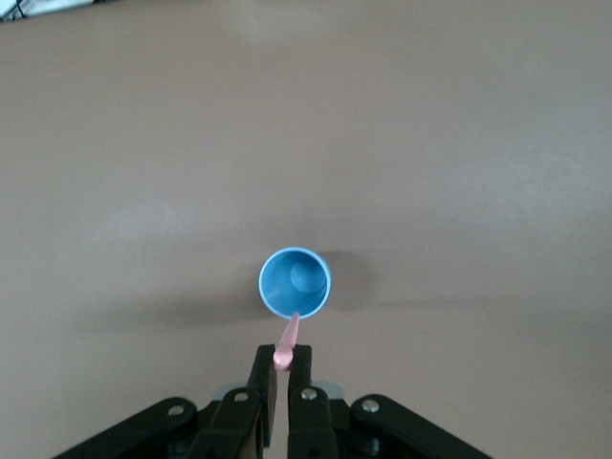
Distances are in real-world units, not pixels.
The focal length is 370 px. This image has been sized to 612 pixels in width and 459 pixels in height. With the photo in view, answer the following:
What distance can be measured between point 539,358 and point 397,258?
0.212 metres

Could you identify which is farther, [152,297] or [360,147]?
[152,297]

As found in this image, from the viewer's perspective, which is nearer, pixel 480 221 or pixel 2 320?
pixel 480 221

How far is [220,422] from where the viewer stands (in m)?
0.103

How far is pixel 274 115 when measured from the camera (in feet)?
1.694

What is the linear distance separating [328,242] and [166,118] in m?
0.301

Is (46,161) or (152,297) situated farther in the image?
(46,161)

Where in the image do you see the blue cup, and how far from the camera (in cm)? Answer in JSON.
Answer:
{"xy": [294, 281], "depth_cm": 47.8}

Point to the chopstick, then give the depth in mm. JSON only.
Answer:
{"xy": [286, 338], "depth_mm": 163}

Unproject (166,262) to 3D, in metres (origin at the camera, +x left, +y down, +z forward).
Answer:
(0.207, 0.046, 0.539)

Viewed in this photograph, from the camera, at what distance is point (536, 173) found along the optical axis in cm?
45.9

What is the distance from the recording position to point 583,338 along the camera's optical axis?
1.467 ft

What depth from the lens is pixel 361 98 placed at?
0.497m

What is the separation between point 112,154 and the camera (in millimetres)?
558

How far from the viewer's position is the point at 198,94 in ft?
1.758

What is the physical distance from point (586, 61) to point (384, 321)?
409 mm

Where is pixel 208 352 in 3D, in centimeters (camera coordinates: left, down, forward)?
(14.2, 17.3, 52.6)

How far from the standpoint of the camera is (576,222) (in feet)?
1.479

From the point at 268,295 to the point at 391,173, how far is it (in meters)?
0.227
